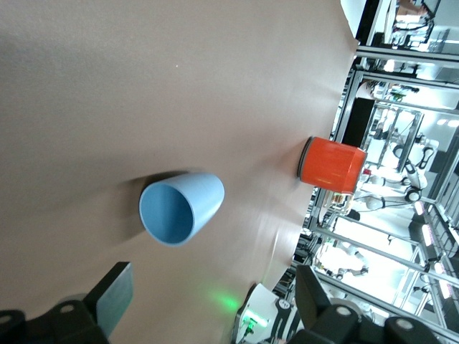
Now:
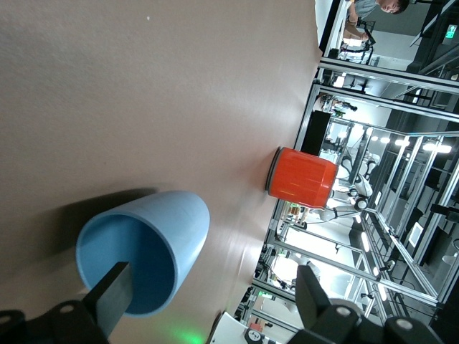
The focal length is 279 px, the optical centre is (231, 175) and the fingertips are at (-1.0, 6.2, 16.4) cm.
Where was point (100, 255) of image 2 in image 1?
[154, 210]
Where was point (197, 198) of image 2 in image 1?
[215, 178]
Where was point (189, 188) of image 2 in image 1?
[214, 172]
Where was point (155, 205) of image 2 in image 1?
[185, 180]
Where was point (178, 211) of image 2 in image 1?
[199, 185]
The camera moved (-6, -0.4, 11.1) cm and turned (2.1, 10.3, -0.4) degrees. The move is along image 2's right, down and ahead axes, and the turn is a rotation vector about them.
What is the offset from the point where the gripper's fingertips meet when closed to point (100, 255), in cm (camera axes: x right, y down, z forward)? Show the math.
In image 1: (154, 210)
Lens distortion: small
Without the rotation = (154, 210) rotated by (-2.1, -10.3, 0.4) degrees = (96, 223)
Disparity in y = 223 - 255 = -32 px
Pixels from centre = 223 - 175 = 48 px
Depth = (focal length * move down - pixels from centre * move ahead) / disparity = (279 * (-0.4) - 48 * 11.1) / (-32) = (-111.6 - 532.8) / (-32) = -644.4 / (-32) = 20.1 cm
Right of the camera: about -9.6 cm
Down from the camera: about 5.9 cm
From the fingertips = (right, down, depth) - fingertips = (-9.6, 5.9, 20.1) - (-1.0, 6.2, 16.4) = (-8.6, -0.3, 3.7) cm
Is that point where the fingertips would close? no
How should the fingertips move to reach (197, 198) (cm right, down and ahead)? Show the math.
In image 1: (215, 178)
Lens distortion: small
Without the rotation = (215, 178) rotated by (-2.1, -10.3, 0.4) degrees = (163, 188)
Disparity in x = 163 - 197 = -34 px
Pixels from centre = 163 - 231 = -68 px
Depth = (focal length * move right - pixels from centre * move ahead) / disparity = (279 * (-6) - (-68) * 11.1) / (-34) = (-1674 - (-754.8)) / (-34) = -919.2 / (-34) = 27.0 cm
Right of the camera = (x - centre x) * depth / focal length = (197 - 231) * 27.0 / 279 = -3.3 cm
Down from the camera = (y - centre y) * depth / focal length = (198 - 175) * 27.0 / 279 = 2.2 cm
From the fingertips = (right, down, depth) - fingertips = (-3.3, 2.2, 27.0) - (-1.0, 6.2, 16.4) = (-2.3, -4.0, 10.6) cm
Is that point where the fingertips would close? no
